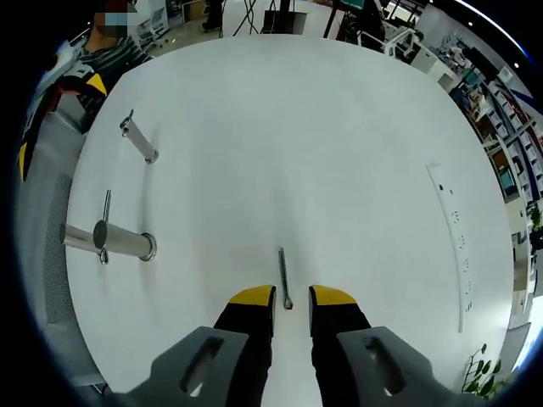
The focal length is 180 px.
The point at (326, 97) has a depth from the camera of 22 cm.
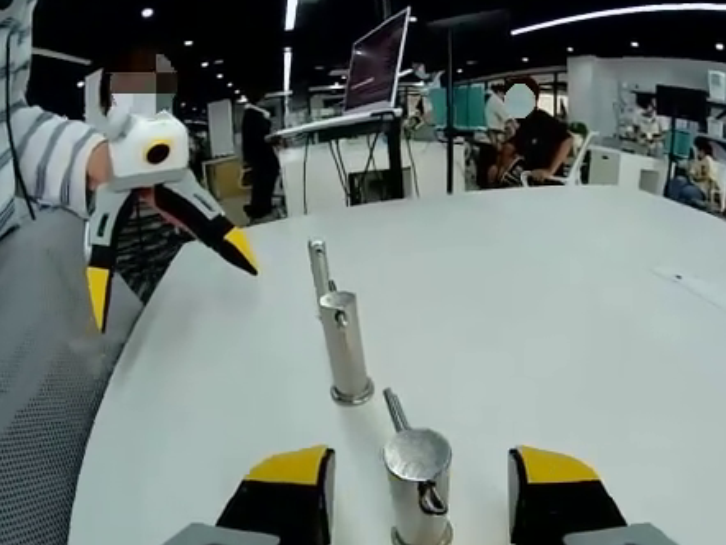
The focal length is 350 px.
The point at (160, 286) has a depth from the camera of 41 cm.
